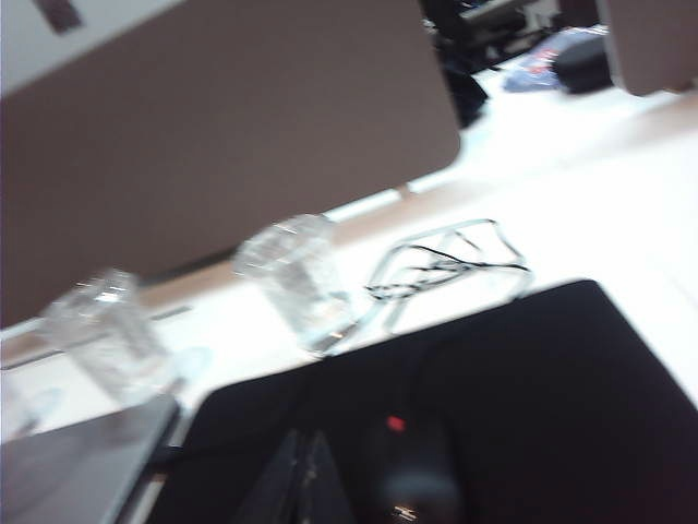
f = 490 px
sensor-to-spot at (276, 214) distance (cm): 73.9
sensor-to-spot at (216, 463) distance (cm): 37.1
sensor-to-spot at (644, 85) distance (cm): 61.5
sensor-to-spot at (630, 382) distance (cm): 28.6
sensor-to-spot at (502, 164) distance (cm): 67.5
